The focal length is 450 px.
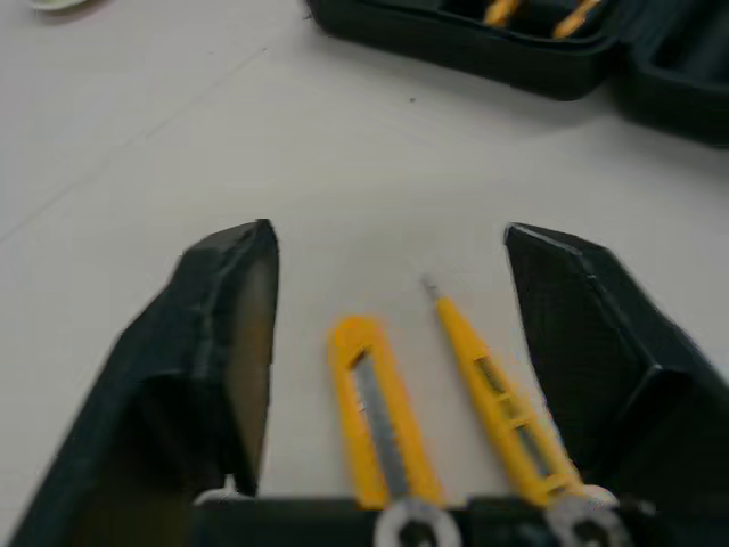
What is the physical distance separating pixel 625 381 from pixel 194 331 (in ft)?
0.187

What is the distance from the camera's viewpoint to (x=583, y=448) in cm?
6.8

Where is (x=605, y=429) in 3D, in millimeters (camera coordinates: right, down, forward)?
(35, 22, 63)

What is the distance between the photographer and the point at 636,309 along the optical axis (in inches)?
2.44

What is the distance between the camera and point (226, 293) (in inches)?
2.45

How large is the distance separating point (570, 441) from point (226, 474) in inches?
2.17

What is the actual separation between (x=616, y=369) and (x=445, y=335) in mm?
133

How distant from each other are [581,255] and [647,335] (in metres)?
0.017

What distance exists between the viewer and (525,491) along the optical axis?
0.145m

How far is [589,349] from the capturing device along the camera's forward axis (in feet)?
0.216

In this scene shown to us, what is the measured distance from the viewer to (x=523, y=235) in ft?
0.297

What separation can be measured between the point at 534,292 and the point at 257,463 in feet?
0.188

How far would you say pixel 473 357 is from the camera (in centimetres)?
17.6

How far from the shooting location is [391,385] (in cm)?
18.1

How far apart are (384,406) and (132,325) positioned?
0.132 meters

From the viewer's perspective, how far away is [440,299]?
0.198 meters

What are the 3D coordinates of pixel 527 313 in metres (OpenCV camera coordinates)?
(0.033, 0.008, 0.089)

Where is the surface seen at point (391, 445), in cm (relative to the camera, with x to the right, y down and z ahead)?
(1.0, 6.5, 16.9)
